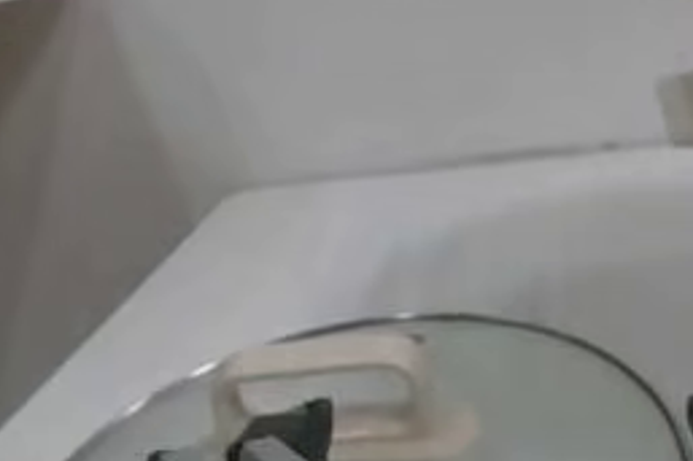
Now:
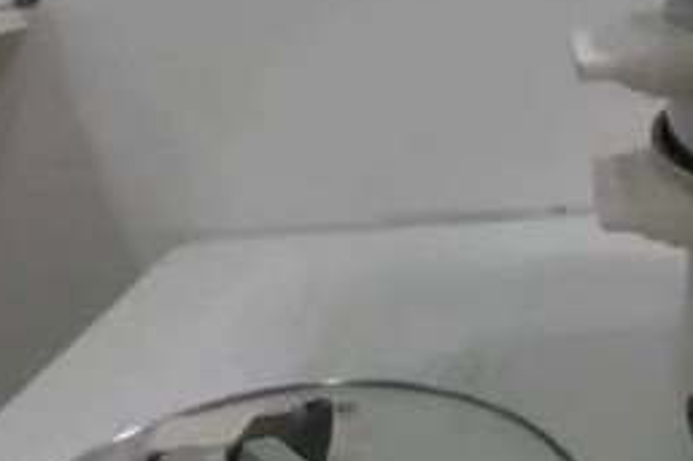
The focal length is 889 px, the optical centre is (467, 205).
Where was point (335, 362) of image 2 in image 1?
[401, 298]
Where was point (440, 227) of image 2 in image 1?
[492, 165]
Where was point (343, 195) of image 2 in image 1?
[394, 137]
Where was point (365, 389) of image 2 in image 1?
[435, 323]
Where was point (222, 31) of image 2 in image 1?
out of view
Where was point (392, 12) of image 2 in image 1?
out of view
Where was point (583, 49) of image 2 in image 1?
out of view
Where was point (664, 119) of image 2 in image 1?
out of view
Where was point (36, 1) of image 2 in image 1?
out of view
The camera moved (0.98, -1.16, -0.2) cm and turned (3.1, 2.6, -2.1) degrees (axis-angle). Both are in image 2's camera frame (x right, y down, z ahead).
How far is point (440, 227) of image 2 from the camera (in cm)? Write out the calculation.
Same point in image 1: (492, 165)
Lens distortion: small
Corrected for the turn = (492, 165) rotated by (-3.1, -2.6, 2.1) degrees = (452, 213)
Shift in y = 213 - 227 = -14 px
Pixels from centre = 213 - 205 = 8 px
Depth = (focal length × move down - pixels from centre × move ahead) / shift = (889 × (-1.16) - 8 × (-0.2)) / (-14) = (-1031.24 - (-1.6)) / (-14) = -1029.64 / (-14) = 73.5 cm
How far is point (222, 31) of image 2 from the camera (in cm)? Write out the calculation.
Same point in image 1: out of view, so can't triangulate
Depth by eye ≈ 70.5 cm
